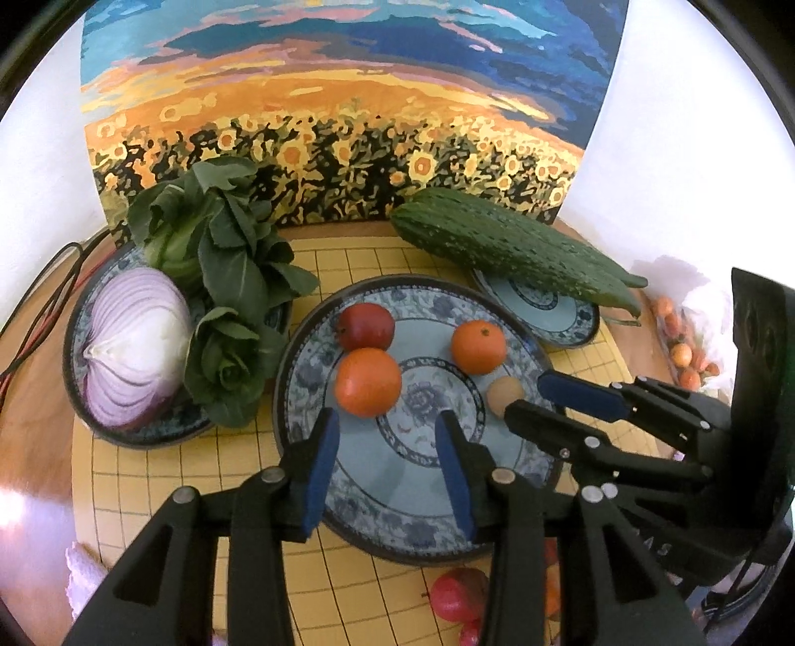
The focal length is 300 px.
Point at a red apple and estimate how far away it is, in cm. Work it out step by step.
Location: (365, 326)
Endpoints: (336, 327), (394, 325)
Apparent span = sqrt((394 - 336)^2 + (327 - 325)^2) = 58 px
True span ≈ 3.2 cm
Distance from the camera = focal length * true span / apparent span = 300 * 3.2 / 58 = 16.6 cm
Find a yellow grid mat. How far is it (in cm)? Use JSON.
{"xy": [149, 487], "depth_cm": 11.5}
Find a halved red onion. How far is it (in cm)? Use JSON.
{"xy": [132, 348], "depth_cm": 10.6}
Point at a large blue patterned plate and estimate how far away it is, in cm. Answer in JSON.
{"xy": [398, 502], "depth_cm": 13.8}
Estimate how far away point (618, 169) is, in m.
0.262
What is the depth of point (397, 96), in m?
0.176
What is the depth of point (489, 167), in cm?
25.2
